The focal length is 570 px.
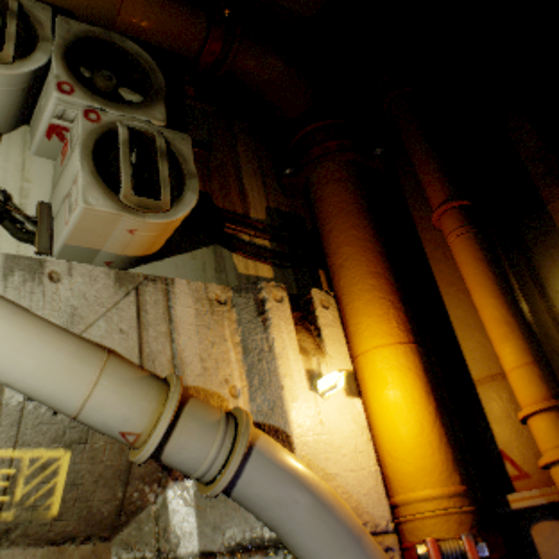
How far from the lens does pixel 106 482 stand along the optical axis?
123 inches

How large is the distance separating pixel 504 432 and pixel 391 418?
84cm

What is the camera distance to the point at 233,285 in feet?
14.2

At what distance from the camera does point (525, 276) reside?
5.58 m

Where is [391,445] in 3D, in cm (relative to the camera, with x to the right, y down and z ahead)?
(67, 102, 384)

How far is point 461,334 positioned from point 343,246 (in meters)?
1.07

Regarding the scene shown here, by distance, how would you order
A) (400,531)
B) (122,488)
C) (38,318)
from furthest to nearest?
(400,531), (122,488), (38,318)

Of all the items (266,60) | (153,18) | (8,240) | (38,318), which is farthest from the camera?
(266,60)

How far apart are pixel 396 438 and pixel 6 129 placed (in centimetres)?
331

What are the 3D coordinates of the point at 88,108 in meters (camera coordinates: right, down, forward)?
(-1.24, -1.11, 3.49)

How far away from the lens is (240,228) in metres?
4.62

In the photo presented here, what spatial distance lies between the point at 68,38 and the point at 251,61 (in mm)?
1781

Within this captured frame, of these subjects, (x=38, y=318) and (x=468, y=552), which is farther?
(x=468, y=552)

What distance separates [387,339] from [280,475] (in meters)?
1.45

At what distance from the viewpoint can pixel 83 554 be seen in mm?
3124

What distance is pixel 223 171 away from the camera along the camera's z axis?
489 centimetres

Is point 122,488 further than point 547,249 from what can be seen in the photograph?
No

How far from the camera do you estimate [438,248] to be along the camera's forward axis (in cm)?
478

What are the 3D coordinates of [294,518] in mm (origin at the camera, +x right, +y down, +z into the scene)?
(51, 1154, 2939)

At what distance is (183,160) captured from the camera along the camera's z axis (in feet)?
12.4

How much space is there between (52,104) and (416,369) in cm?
295

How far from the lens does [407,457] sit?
3.76 m

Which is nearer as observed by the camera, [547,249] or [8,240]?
[8,240]
